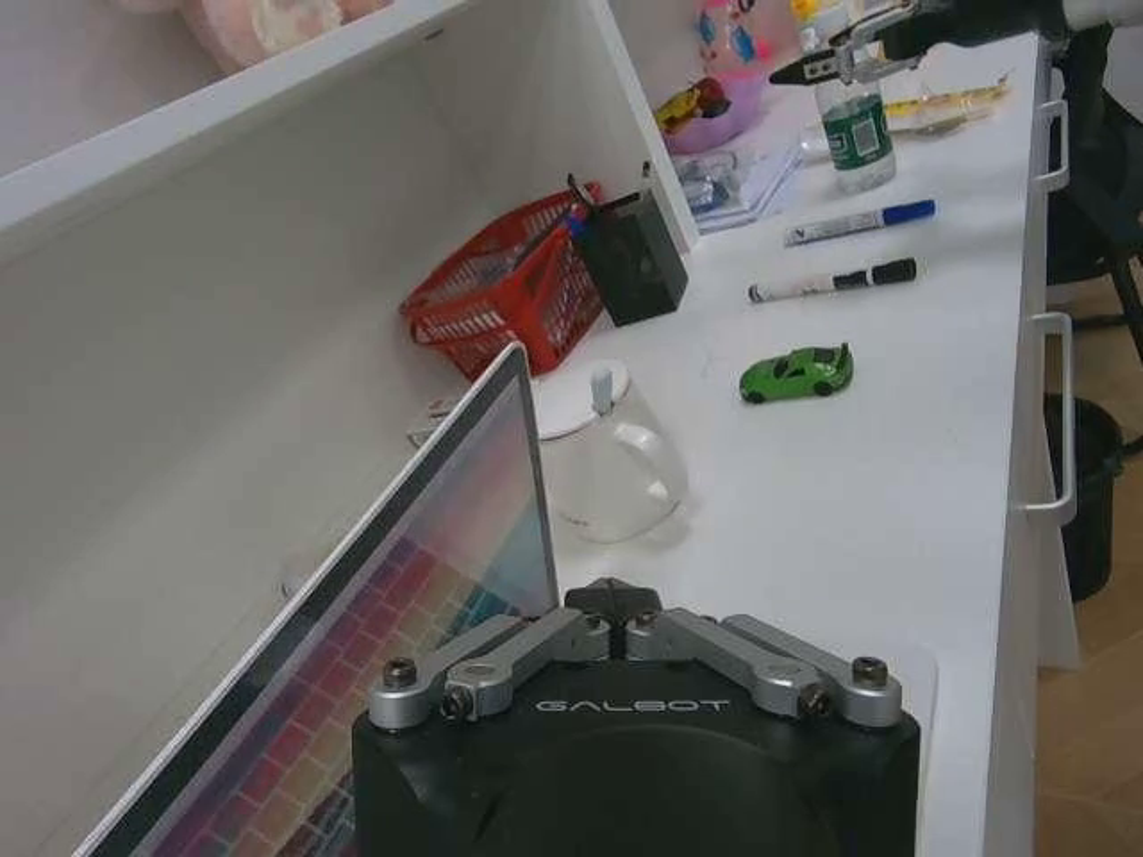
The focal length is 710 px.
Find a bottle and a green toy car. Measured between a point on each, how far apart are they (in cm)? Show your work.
Bottle: at (850, 108), depth ≈ 67.8 cm
Green toy car: at (804, 374), depth ≈ 48.7 cm
Offset in the image plane ≈ 29.7 cm
Depth offset = 67.8 - 48.7 = 19.1 cm
Total distance = √(offset in the image plane² + depth offset²) = √(29.7² + 19.1²) = 35.3 cm
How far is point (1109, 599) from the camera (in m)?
1.03
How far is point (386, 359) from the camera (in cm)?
76.4
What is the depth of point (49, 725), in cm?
50.8
